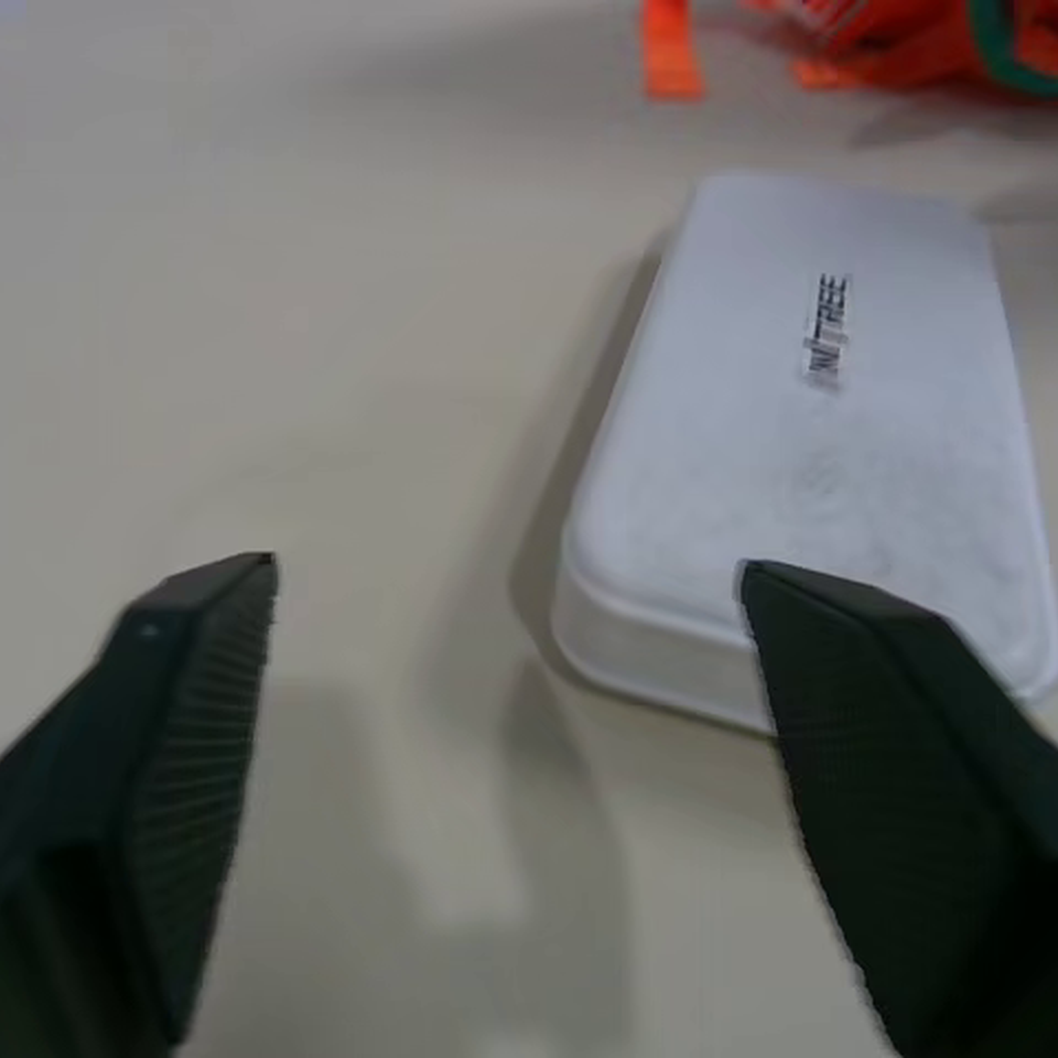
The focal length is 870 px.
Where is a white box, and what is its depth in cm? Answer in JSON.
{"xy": [814, 413], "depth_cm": 16.6}
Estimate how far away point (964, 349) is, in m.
0.181
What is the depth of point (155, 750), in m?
0.064
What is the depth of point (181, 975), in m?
0.069
